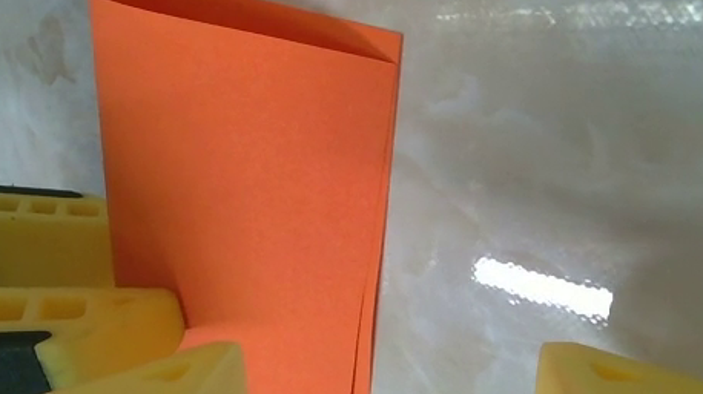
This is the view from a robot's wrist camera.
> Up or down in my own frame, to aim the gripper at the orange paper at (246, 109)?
Up.
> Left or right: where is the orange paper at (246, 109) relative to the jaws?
Left!
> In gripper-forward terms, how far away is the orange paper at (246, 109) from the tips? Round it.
5 cm.
